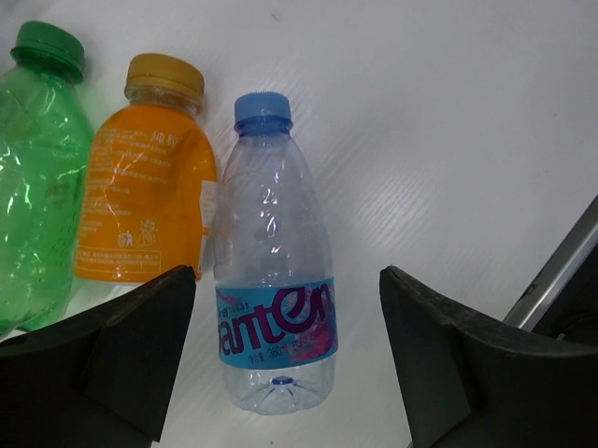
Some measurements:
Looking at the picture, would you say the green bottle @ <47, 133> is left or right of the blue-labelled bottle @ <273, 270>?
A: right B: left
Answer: B
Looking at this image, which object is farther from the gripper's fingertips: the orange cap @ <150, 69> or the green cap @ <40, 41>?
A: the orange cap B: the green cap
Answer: B
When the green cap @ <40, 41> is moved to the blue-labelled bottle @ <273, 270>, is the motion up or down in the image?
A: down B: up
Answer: A
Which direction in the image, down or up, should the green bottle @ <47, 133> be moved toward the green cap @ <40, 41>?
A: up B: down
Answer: A
